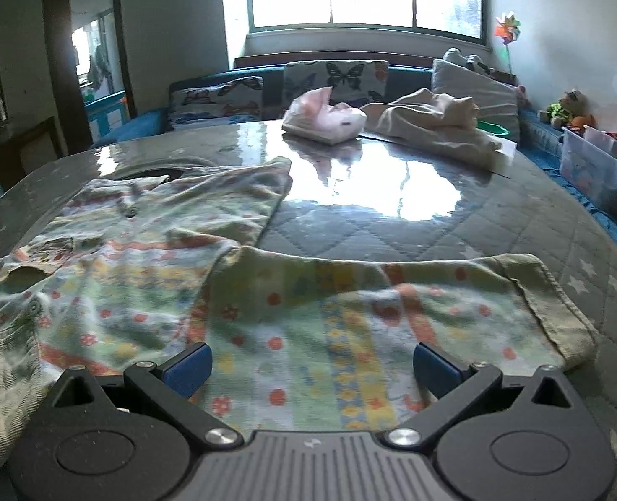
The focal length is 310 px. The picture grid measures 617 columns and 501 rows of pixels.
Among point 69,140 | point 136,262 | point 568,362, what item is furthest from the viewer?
point 69,140

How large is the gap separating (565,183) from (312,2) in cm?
244.9

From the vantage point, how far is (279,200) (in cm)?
31.1

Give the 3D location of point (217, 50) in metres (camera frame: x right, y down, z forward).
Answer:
(-0.628, -1.383, 1.760)

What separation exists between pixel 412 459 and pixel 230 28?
96.11 inches

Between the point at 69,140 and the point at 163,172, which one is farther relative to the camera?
the point at 69,140

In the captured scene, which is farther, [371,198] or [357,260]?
[371,198]

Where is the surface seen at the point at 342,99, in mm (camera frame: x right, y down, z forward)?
(197, -901, 1687)

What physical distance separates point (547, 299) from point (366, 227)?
0.164 metres

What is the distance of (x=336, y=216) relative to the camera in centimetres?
28.3

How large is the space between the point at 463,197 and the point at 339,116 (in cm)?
21.8

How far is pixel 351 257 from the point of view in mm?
236

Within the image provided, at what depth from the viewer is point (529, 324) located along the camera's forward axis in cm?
16.2

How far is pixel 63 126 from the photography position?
2.062 metres

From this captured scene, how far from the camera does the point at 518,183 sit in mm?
352

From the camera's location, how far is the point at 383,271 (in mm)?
207

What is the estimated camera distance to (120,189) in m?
0.368

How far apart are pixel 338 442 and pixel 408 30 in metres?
3.023

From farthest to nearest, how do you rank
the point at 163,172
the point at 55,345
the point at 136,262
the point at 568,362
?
the point at 163,172 > the point at 136,262 > the point at 55,345 > the point at 568,362

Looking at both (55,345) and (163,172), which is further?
(163,172)

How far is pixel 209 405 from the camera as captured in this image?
13.4 cm

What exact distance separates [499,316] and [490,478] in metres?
0.168

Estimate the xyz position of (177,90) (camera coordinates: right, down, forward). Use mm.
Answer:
(-878, -1079, 1756)
